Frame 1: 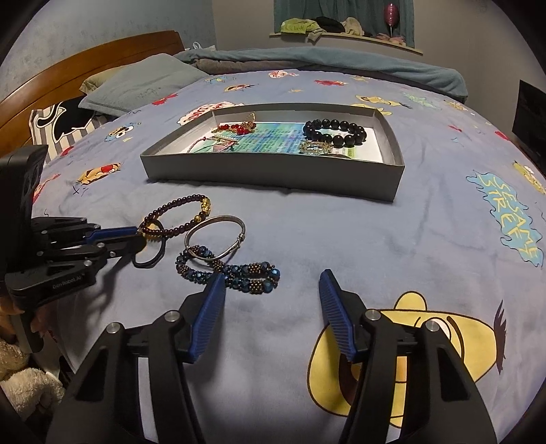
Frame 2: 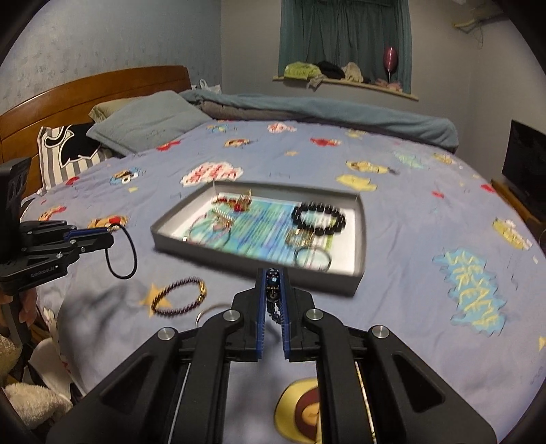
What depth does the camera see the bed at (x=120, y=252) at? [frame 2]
About 11.0 inches.
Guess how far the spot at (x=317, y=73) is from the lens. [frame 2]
About 69.3 inches.
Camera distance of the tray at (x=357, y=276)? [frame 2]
About 7.6 inches.
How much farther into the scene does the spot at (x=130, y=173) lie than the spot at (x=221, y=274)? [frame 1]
About 6.1 inches.
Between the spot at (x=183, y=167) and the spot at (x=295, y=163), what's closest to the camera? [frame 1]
The spot at (x=295, y=163).
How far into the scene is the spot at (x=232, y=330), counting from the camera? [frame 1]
About 4.3 inches.
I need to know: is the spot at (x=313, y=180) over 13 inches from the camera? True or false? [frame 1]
False.
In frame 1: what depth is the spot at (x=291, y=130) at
About 11.5 inches.
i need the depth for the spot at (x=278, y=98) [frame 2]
About 44.7 inches.
